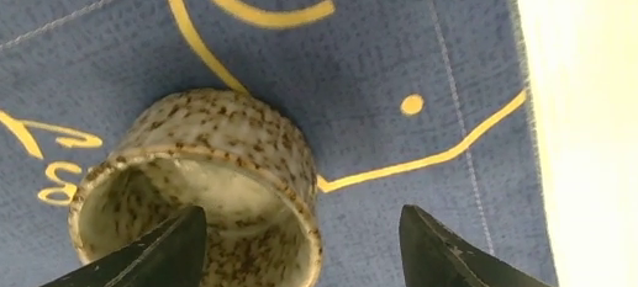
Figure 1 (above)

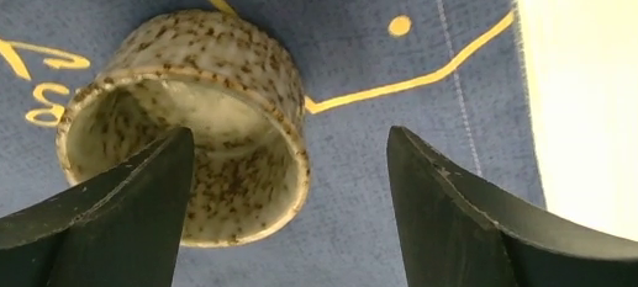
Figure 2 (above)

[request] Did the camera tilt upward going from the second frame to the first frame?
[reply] yes
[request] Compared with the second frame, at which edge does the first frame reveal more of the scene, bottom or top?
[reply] top
